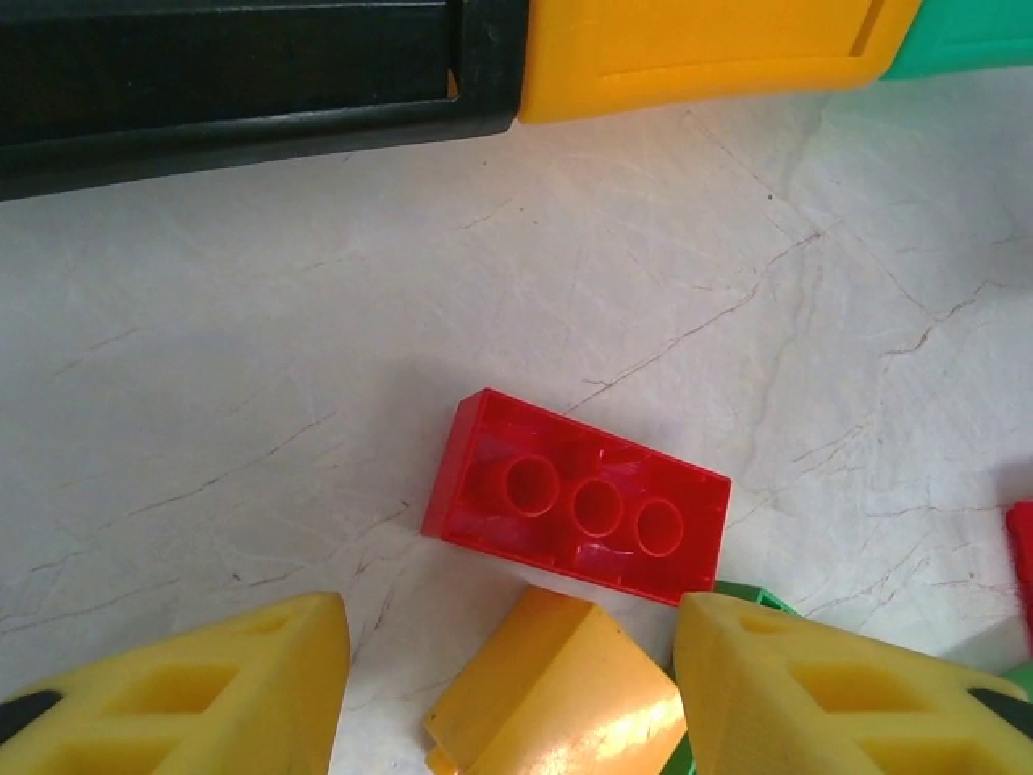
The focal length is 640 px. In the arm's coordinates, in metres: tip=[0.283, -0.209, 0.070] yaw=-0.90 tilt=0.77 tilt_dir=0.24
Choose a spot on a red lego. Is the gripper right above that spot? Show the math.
Red lego: pixel (577, 519)
Going straight down, the gripper lands at: (421, 600)
Error right in the picture ≈ 0.026 m
Error up in the picture ≈ 0.017 m
Picture right, in the arm's axes = (cos(yaw), sin(yaw)) = (cos(-0.90), sin(-0.90)) = (0.622, -0.783)
Picture up, in the arm's axes = (-sin(yaw), cos(yaw)) = (0.783, 0.622)
Move = error right × picture right + error up × picture up = 0.026 × (0.622, -0.783) + 0.017 × (0.783, 0.622) = (0.029, -0.010) m
Goal = tip + move = (0.283, -0.209) + (0.029, -0.010) = (0.312, -0.219) m
Length of the move = √(0.029² + (-0.010)²) = 0.031 m
Lined up (within 0.02 m)? 0.031 ≥ 0.02, so no
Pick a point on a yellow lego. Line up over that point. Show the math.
Yellow lego: pixel (557, 685)
Going straight down, the gripper lands at: (421, 600)
Error right in the picture ≈ 0.018 m
Error up in the picture ≈ -0.013 m
Picture right, in the arm's axes = (cos(yaw), sin(yaw)) = (cos(-0.90), sin(-0.90)) = (0.622, -0.783)
Picture up, in the arm's axes = (-sin(yaw), cos(yaw)) = (0.783, 0.622)
Move = error right × picture right + error up × picture up = 0.018 × (0.622, -0.783) + (-0.013) × (0.783, 0.622) = (0.001, -0.022) m
Goal = tip + move = (0.283, -0.209) + (0.001, -0.022) = (0.284, -0.231) m
Length of the move = √(0.001² + (-0.022)²) = 0.022 m
Lined up already (within 0.02 m)? 0.022 ≥ 0.02, so no
